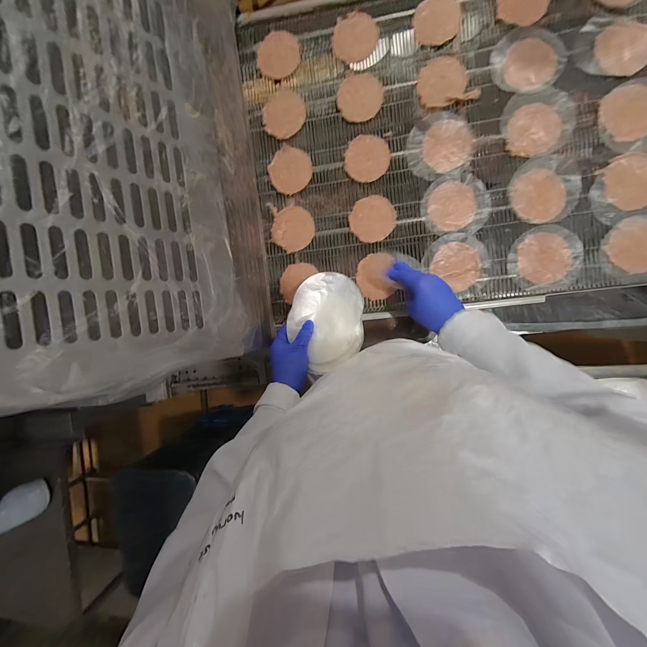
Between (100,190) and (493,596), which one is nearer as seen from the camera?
(493,596)

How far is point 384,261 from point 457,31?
0.440 m

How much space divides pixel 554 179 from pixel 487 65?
0.801 ft

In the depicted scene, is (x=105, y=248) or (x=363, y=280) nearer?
(x=105, y=248)

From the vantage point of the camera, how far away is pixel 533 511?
108mm

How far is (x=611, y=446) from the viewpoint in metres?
0.151

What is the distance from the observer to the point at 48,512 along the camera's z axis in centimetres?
98.1

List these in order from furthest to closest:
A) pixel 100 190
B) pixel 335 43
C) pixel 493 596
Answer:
1. pixel 335 43
2. pixel 100 190
3. pixel 493 596

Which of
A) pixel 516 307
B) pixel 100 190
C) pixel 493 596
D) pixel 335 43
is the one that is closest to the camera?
pixel 493 596

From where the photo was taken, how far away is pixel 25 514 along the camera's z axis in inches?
37.36

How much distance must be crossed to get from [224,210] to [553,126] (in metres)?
0.594

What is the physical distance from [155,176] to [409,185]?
0.438 meters

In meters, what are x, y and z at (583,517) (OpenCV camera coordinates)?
(0.104, 0.078, 0.115)

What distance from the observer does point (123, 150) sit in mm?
315

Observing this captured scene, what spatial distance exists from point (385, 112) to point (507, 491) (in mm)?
653

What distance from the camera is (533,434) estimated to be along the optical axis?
0.512 ft

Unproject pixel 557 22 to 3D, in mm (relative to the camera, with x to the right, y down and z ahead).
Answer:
(420, -539, 516)

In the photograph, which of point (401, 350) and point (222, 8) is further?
point (222, 8)

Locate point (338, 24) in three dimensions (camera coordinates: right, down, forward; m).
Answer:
(0.030, -0.580, 0.558)

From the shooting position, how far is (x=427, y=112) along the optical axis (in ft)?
1.795

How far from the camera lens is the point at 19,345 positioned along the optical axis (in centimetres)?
23.9

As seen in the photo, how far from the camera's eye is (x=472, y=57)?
0.531 meters

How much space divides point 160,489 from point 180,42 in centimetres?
177.6
